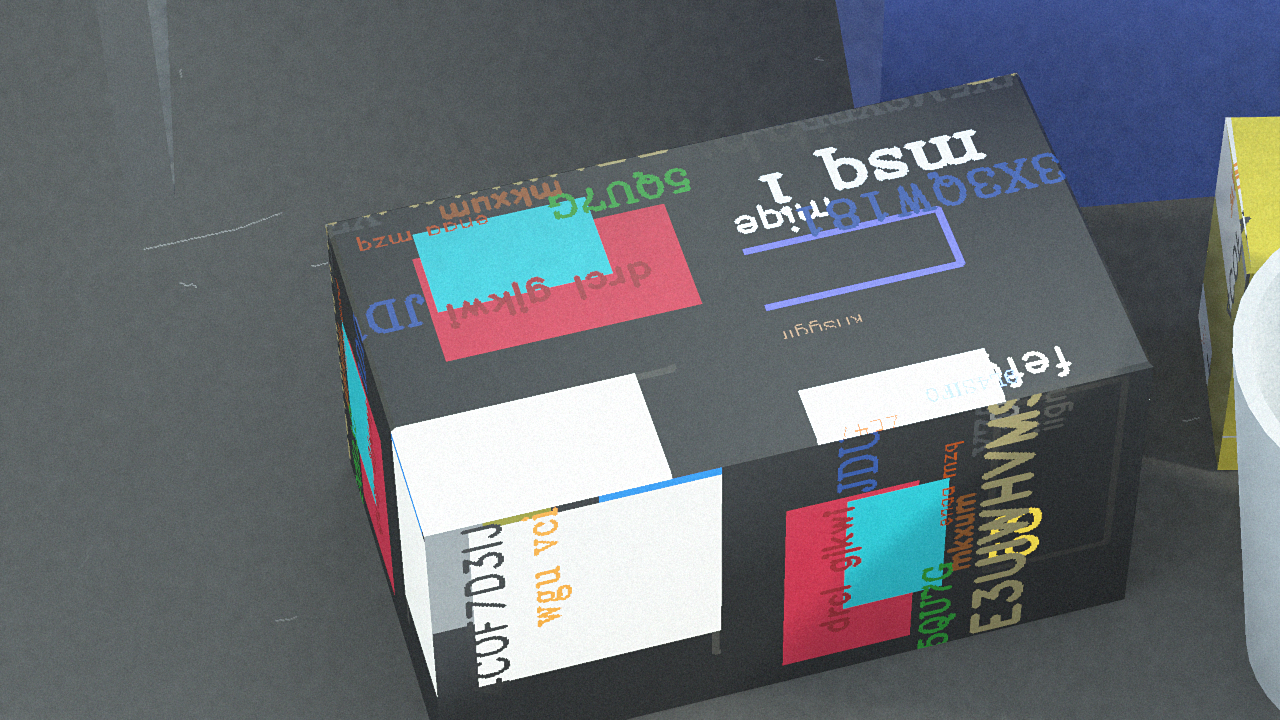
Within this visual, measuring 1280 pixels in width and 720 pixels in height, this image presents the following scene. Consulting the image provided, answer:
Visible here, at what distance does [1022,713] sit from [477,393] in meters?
0.117

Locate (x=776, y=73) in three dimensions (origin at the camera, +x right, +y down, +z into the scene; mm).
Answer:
(27, -57, 871)

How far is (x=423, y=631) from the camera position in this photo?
29.50 inches

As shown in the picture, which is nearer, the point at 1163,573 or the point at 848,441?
the point at 848,441

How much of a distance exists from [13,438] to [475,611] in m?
0.123

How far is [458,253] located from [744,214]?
1.97 inches

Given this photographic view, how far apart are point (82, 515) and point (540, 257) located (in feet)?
0.360

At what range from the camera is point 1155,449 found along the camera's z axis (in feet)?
2.657

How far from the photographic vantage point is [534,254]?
2.468 feet

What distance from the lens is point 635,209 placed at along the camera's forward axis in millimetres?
758

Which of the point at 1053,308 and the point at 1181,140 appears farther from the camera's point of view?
the point at 1181,140

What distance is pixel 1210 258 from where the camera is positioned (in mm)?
810

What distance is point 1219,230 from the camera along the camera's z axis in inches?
31.36

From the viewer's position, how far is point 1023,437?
74.1 cm

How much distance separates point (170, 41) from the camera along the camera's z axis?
0.878m

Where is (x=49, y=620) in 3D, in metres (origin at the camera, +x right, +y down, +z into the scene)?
(-0.106, 0.047, 0.788)

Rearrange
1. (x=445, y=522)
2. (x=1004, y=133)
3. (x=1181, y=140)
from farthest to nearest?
(x=1181, y=140), (x=1004, y=133), (x=445, y=522)
